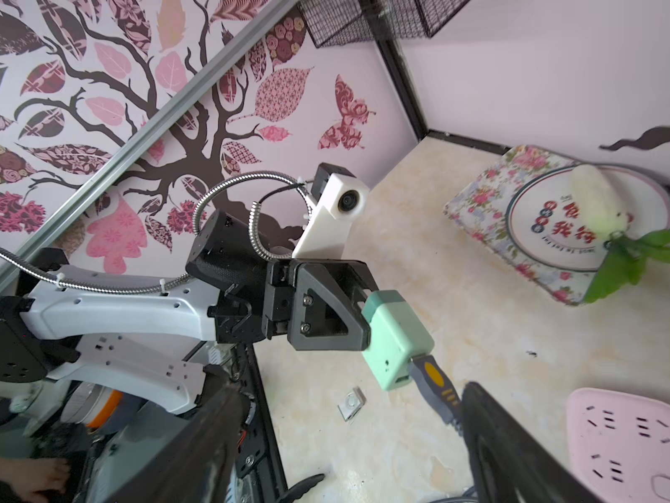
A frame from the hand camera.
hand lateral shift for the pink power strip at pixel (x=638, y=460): 0.27 m right
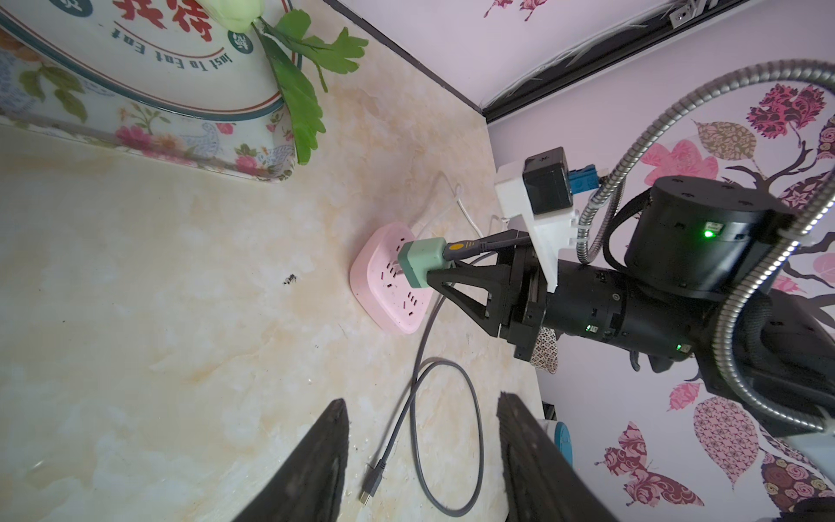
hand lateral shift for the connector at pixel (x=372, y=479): 0.04 m left
